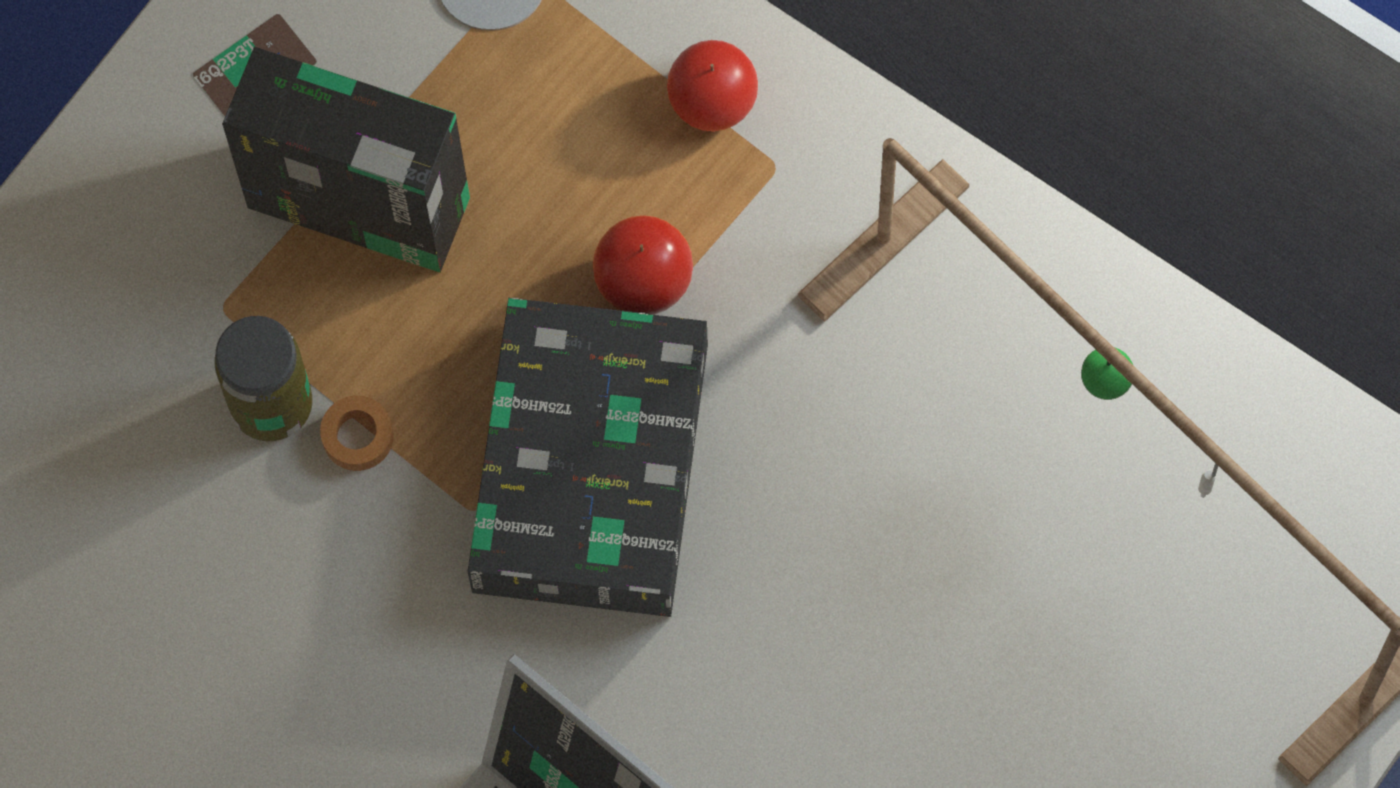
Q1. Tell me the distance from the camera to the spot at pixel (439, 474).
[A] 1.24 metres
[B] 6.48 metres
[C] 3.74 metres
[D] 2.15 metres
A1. [C] 3.74 metres

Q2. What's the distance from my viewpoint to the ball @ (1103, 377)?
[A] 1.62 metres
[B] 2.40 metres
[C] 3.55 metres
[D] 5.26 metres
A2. [C] 3.55 metres

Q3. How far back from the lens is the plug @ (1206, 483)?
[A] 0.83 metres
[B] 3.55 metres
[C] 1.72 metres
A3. [B] 3.55 metres

